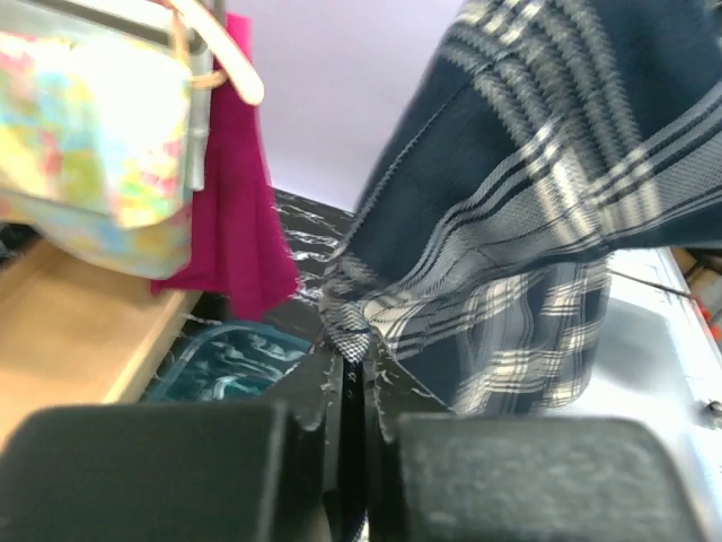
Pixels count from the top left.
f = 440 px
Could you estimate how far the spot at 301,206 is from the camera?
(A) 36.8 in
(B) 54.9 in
(A)

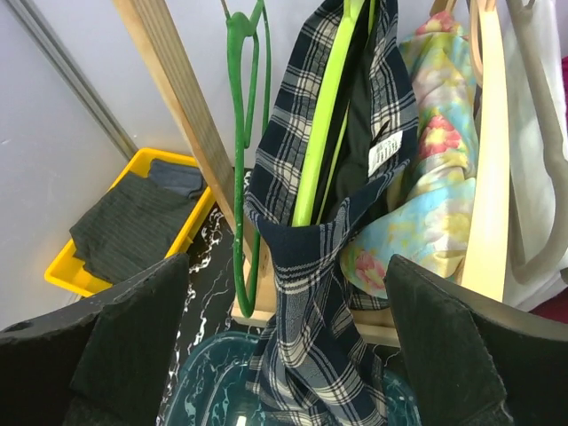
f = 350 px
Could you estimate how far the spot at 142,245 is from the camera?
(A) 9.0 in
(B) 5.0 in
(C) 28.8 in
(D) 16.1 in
(C)

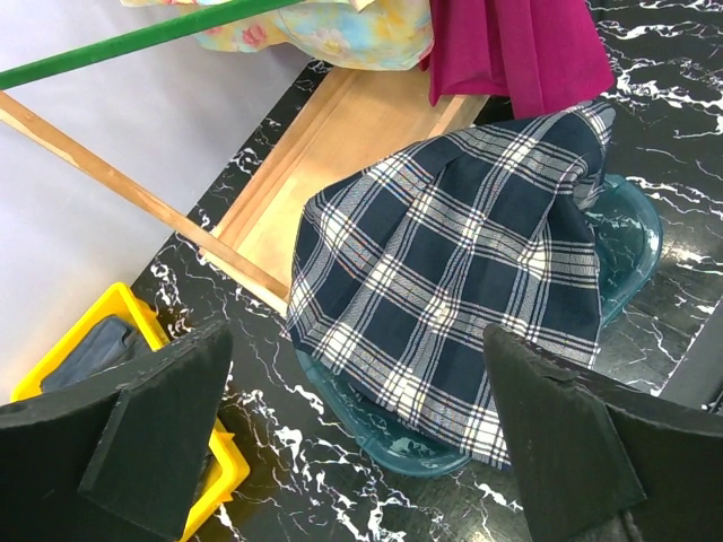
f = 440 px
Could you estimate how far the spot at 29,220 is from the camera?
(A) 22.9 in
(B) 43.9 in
(A)

